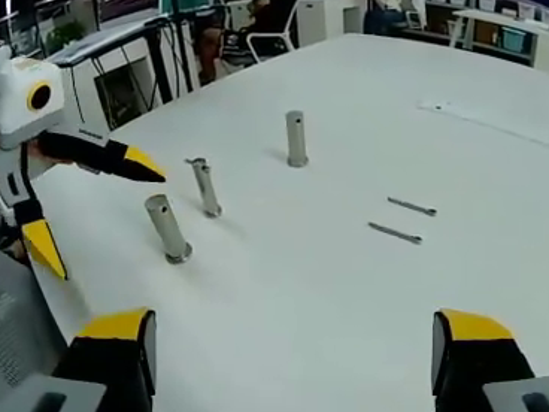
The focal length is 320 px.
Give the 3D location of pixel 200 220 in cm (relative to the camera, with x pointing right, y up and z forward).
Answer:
(-7.5, -1.5, 31.6)

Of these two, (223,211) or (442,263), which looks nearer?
(442,263)

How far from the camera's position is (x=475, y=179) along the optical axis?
0.315 metres

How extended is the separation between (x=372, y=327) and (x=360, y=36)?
3.472 ft

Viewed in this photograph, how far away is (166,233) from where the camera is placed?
0.836ft

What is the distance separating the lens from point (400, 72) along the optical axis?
2.067 ft

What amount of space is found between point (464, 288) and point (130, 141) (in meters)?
0.508

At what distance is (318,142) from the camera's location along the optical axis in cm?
41.3

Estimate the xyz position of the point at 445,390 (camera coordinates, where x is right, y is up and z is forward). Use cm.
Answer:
(5.0, -5.6, 7.3)

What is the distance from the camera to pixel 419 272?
236 mm

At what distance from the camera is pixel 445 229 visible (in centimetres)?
26.8

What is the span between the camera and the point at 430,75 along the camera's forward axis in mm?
607

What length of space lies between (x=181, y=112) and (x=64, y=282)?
0.388 meters

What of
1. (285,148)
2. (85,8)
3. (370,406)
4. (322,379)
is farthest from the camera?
(85,8)

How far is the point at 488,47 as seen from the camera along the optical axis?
344.7cm

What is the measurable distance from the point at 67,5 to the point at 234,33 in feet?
14.166

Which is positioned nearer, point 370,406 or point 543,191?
point 370,406

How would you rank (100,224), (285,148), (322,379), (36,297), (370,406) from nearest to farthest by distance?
(370,406) → (322,379) → (36,297) → (100,224) → (285,148)

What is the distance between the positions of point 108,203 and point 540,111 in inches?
29.93

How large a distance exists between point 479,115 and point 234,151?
0.409 metres

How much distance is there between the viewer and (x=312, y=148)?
402mm

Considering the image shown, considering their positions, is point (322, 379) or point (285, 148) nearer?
point (322, 379)

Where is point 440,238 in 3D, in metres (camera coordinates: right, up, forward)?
(0.151, -0.032, 0.260)
